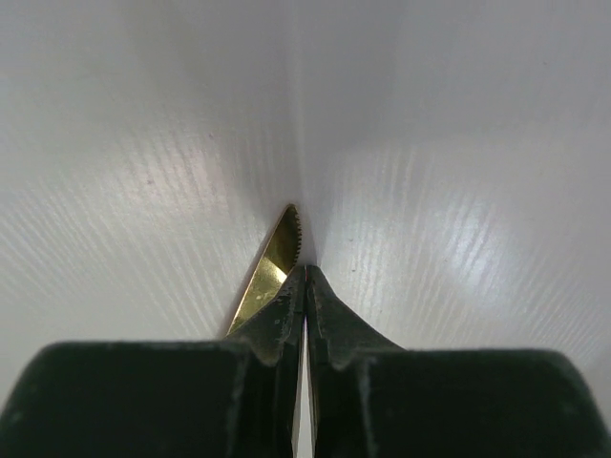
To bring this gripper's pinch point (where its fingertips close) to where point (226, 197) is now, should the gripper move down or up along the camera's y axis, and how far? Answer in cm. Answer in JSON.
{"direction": "up", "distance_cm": 2.7}

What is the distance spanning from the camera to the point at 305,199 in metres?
0.12

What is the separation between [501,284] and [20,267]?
193mm

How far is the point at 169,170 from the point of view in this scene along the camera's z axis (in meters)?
0.11

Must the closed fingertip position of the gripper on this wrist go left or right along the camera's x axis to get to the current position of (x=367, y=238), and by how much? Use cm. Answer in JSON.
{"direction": "right", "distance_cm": 2.3}

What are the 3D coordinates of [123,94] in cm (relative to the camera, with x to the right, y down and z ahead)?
(-4.6, -3.4, 9.3)

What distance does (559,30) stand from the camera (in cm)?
9.0

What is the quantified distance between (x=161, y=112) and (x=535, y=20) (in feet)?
0.31

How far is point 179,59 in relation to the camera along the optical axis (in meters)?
0.09

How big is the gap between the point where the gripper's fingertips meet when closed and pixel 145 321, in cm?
7.5

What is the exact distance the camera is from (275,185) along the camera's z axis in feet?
0.38

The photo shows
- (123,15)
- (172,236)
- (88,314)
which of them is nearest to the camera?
(123,15)

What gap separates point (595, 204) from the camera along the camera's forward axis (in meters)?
0.13

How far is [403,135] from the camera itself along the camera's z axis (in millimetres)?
108

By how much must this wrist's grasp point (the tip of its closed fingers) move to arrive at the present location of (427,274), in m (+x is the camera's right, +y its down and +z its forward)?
(0.051, 0.002, 0.006)

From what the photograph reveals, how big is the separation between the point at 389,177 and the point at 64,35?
9.2 cm

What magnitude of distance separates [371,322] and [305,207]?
0.08 meters

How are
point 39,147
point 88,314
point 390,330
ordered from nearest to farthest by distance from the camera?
point 39,147, point 88,314, point 390,330

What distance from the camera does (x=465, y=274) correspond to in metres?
0.16

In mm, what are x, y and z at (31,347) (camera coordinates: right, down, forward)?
(-128, 55, 171)

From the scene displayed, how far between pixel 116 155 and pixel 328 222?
0.226 ft

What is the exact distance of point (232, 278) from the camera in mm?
147

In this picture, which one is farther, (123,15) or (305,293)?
(305,293)

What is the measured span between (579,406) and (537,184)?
11.3 centimetres

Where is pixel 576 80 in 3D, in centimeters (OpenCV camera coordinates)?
(7.2, -4.0, 10.0)

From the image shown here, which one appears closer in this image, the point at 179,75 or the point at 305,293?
the point at 179,75

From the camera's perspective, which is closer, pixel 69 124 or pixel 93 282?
pixel 69 124
